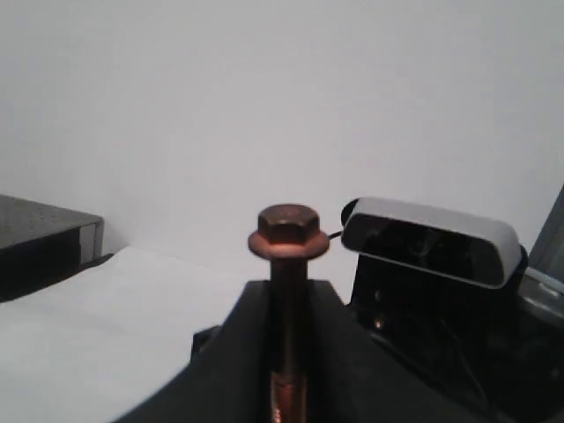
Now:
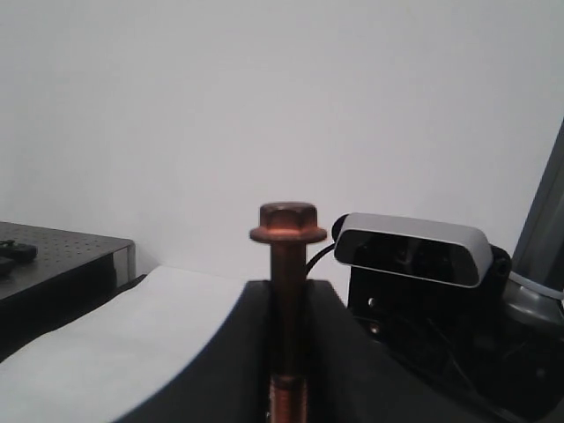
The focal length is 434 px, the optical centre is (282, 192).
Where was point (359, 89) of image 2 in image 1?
[358, 82]
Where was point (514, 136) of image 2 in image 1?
[506, 145]
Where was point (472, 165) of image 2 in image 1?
[463, 171]
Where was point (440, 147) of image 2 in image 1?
[432, 150]
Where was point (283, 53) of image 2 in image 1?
[283, 36]
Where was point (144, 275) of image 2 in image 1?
[112, 254]
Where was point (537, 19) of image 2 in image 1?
[541, 31]
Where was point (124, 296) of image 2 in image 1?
[88, 273]
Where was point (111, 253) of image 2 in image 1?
[77, 228]
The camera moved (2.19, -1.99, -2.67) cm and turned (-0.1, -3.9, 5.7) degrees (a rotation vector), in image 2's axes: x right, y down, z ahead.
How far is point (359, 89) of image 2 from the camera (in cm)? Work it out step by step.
Match in image 1: (358, 82)
Lens distortion: small
Corrected for the turn = (358, 82) rotated by (0.1, 3.9, -5.7) degrees = (377, 71)
Shift in x = 377 - 359 = 18 px
Pixels from centre = 377 - 282 = 95 px
Depth = (focal length * move right - pixels from centre * move ahead) / shift = (434 * 2.19 - 95 * (-2.67)) / 18 = (950.46 - (-253.65)) / 18 = 1204.11 / 18 = 66.9 cm
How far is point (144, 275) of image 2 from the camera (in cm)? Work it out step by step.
Match in image 1: (112, 254)
Lens distortion: small
Corrected for the turn = (112, 254) rotated by (0.1, 3.9, -5.7) degrees = (152, 267)
Shift in x = 152 - 144 = 8 px, too small to triangulate
Depth: about 81.2 cm
